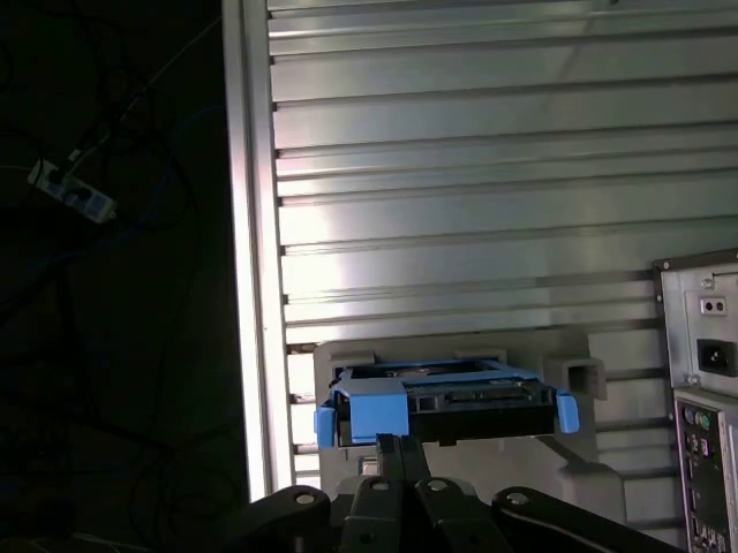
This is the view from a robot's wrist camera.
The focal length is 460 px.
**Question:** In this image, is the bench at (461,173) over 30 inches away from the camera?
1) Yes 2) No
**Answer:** 2

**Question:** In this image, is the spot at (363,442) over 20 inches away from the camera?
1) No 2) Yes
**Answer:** 1

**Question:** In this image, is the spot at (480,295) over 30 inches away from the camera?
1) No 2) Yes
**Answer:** 1

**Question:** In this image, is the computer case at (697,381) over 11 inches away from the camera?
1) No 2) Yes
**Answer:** 2

